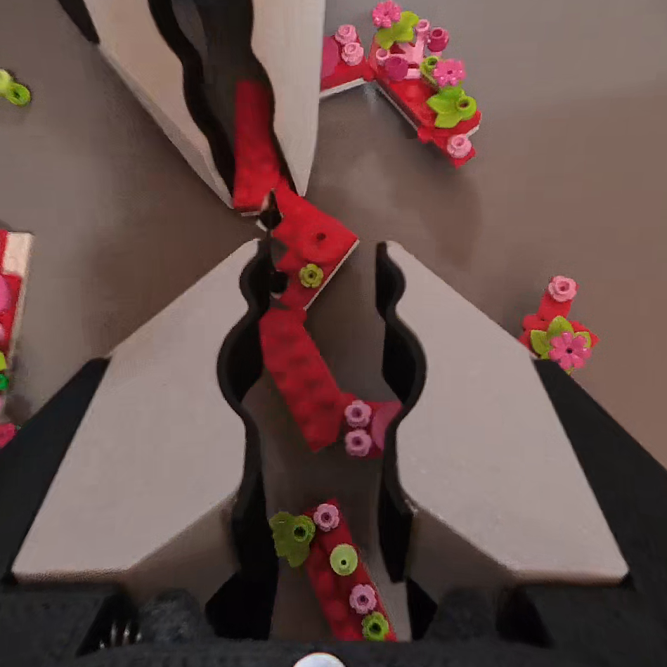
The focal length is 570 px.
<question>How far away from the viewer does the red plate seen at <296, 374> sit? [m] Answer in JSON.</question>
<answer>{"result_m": 0.173}</answer>
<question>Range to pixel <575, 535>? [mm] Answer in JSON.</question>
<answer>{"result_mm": 69}</answer>
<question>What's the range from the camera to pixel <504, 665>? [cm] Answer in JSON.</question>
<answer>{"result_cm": 5.4}</answer>
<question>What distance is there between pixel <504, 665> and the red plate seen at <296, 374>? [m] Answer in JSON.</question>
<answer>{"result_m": 0.123}</answer>
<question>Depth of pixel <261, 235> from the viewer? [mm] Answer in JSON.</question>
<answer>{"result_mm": 196}</answer>
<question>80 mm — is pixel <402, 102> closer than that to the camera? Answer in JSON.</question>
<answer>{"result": false}</answer>
